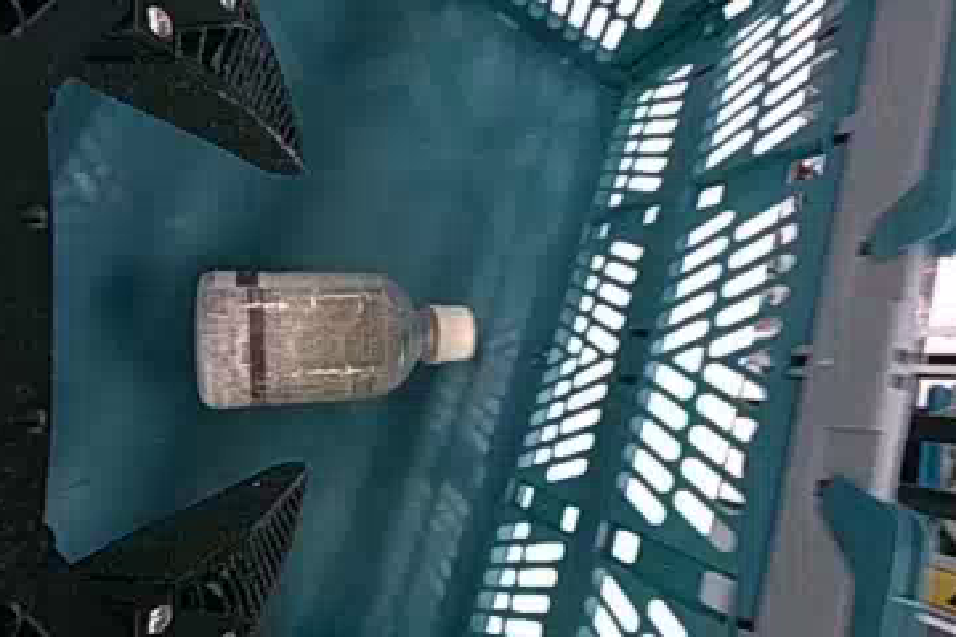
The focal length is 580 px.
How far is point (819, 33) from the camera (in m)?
0.255
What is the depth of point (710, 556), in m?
0.211
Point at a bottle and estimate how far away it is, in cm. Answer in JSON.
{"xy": [309, 338], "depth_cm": 24.9}
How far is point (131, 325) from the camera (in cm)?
28.0
